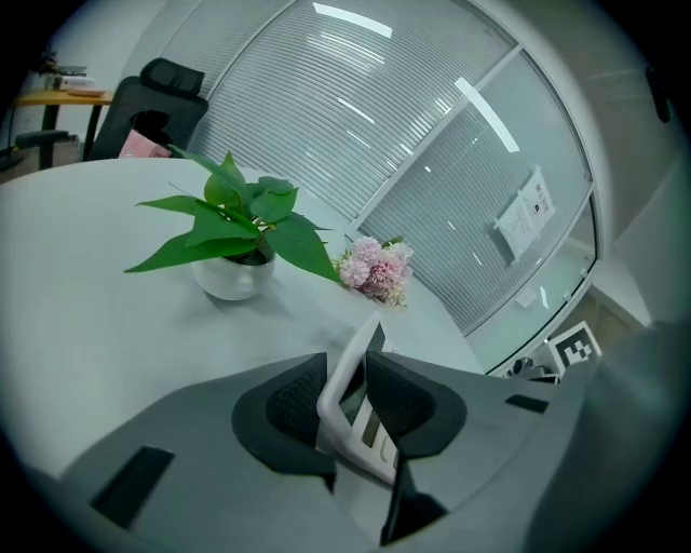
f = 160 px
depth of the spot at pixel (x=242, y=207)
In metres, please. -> 0.084 metres
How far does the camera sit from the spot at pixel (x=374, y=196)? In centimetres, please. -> 68.0 centimetres
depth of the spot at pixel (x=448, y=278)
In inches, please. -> 33.4 inches
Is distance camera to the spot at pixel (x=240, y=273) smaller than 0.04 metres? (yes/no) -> No
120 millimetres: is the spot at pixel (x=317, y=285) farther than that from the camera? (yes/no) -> Yes
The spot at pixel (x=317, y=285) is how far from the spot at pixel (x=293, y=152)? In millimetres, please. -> 734 millimetres
